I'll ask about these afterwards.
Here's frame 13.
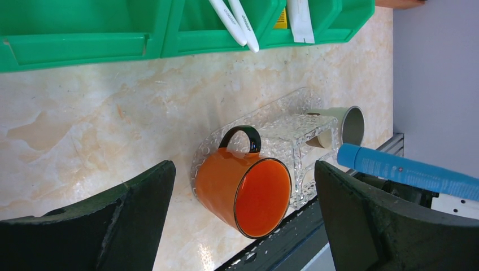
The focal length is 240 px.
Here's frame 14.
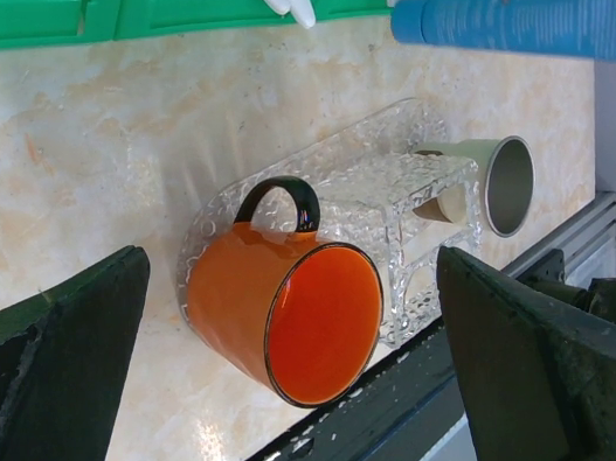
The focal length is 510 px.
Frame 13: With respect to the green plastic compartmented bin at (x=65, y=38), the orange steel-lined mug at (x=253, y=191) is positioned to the right in the frame.
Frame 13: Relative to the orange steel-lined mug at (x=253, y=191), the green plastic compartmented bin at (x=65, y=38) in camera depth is closer.
